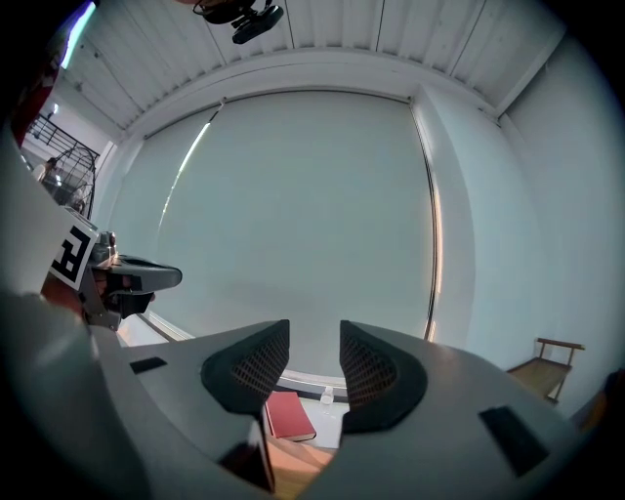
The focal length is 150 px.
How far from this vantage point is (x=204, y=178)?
0.792 meters

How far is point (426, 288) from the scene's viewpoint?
616mm

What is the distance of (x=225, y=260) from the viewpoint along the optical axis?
2.271 feet

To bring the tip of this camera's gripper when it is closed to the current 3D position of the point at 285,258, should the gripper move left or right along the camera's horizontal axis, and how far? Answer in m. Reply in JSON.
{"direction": "left", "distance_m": 0.125}

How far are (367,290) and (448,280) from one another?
400mm

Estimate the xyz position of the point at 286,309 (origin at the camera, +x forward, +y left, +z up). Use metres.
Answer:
(0.639, 0.126, -0.281)

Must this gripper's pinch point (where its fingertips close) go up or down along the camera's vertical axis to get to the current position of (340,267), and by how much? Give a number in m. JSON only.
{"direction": "down", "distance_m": 0.035}

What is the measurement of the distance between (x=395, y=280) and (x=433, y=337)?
0.369 metres

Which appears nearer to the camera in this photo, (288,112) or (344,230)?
(344,230)

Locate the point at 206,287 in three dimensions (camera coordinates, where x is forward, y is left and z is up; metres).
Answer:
(0.676, 0.578, -0.215)

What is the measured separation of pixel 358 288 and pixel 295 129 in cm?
102.1

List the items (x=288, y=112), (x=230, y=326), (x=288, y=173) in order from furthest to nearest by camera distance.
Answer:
1. (x=288, y=112)
2. (x=288, y=173)
3. (x=230, y=326)

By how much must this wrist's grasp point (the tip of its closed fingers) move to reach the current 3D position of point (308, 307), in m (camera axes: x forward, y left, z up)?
(0.529, 0.020, -0.215)

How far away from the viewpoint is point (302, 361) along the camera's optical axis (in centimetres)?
59.2

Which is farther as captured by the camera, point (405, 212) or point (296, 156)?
point (296, 156)

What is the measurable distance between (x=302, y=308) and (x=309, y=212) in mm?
451

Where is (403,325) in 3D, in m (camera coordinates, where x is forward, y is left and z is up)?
(0.595, -0.430, -0.375)

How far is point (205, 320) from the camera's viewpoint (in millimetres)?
647

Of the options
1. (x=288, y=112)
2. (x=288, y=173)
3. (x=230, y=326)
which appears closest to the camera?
(x=230, y=326)

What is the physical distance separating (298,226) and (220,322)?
64.6 cm

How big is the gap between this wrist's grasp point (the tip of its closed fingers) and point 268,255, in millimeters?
614

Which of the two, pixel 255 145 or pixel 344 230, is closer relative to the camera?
pixel 344 230

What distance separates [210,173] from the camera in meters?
0.794

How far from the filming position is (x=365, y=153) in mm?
745

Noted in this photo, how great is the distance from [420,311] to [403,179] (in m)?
0.706

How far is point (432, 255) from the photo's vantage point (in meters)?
0.640

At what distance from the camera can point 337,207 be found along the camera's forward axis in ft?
2.300
